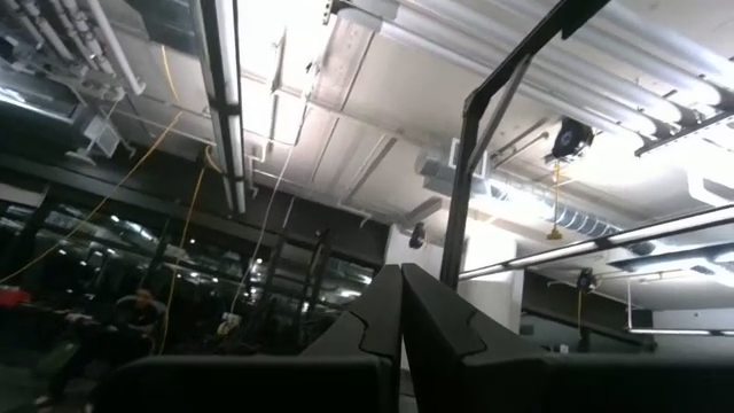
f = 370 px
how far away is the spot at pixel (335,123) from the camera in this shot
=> about 281.8 centimeters
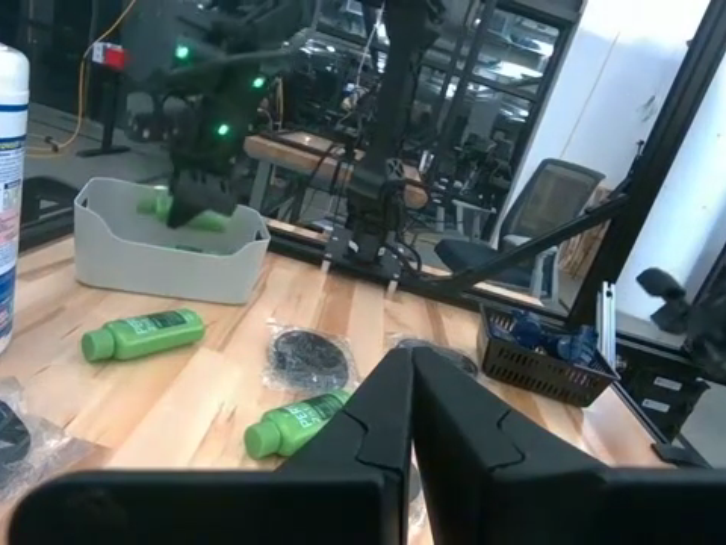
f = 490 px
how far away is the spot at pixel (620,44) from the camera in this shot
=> about 340.7 centimeters
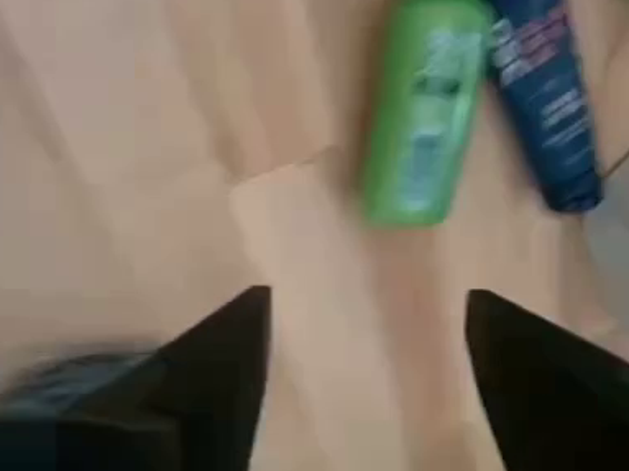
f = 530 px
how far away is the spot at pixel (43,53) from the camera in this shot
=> about 15.0 centimeters
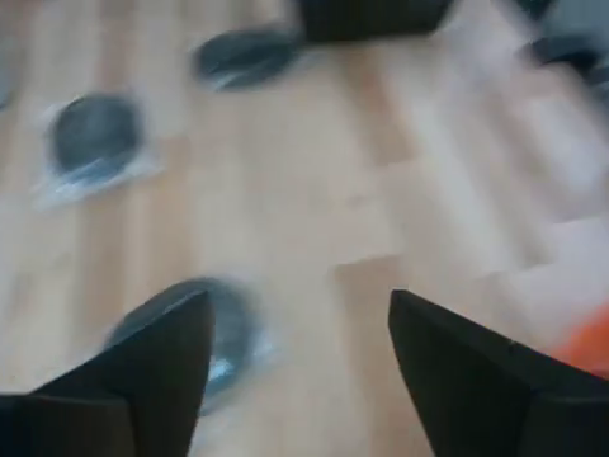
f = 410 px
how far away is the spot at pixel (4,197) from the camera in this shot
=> about 30.7 centimeters
